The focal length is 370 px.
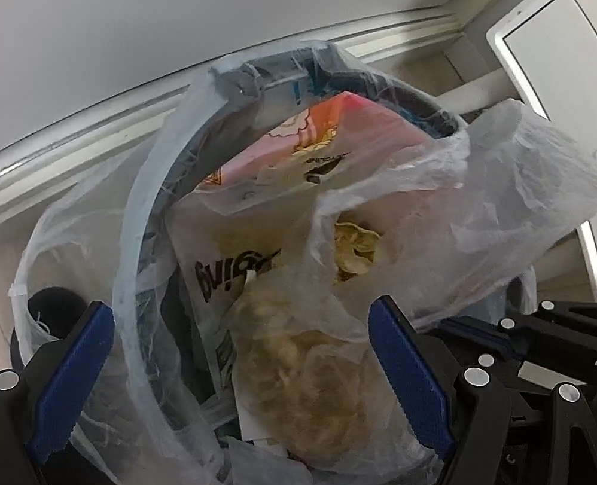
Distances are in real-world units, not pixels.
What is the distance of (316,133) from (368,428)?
147mm

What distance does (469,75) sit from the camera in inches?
27.35

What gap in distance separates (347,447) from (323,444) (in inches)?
0.50

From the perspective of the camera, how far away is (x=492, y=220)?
116 millimetres

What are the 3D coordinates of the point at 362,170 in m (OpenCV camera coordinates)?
(0.026, -0.028, 0.145)

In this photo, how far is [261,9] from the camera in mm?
312

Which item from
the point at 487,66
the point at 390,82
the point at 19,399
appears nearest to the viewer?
the point at 19,399

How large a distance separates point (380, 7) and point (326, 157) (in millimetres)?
469

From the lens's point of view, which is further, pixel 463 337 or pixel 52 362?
pixel 463 337

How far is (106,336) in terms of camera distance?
3.93 inches

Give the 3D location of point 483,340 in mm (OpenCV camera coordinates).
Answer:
(65, 35, 114)

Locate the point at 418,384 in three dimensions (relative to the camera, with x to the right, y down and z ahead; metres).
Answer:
(0.031, 0.035, 0.084)

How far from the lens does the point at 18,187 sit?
305 mm

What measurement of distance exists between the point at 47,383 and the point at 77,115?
0.326 meters

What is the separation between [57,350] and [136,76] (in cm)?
31.1

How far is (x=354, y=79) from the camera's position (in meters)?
0.185

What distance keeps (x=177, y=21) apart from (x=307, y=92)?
0.545ft

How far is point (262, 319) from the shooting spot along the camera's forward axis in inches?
6.87

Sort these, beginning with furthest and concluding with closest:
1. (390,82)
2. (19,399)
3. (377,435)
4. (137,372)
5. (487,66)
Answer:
(487,66) > (390,82) > (377,435) > (137,372) > (19,399)

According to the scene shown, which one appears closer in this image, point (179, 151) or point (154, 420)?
point (154, 420)

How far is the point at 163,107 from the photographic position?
36.5cm

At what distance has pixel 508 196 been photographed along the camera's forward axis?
0.370 feet

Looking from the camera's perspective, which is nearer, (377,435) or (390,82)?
(377,435)
